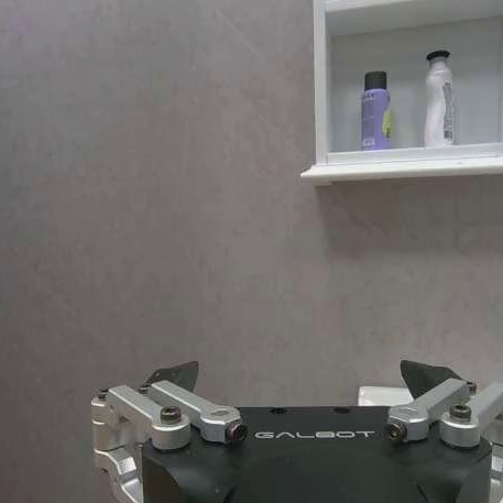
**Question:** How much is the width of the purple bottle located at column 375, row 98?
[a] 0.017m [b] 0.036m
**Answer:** [b] 0.036m

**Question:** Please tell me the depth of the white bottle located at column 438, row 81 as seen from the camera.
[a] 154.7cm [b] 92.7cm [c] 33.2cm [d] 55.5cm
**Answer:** [d] 55.5cm

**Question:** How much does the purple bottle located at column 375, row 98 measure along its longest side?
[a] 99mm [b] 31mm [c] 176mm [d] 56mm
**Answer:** [a] 99mm

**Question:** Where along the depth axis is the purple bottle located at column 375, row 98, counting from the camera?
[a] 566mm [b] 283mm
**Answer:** [a] 566mm

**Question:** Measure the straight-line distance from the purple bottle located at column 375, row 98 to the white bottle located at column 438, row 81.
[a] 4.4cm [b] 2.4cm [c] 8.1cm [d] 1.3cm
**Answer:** [c] 8.1cm

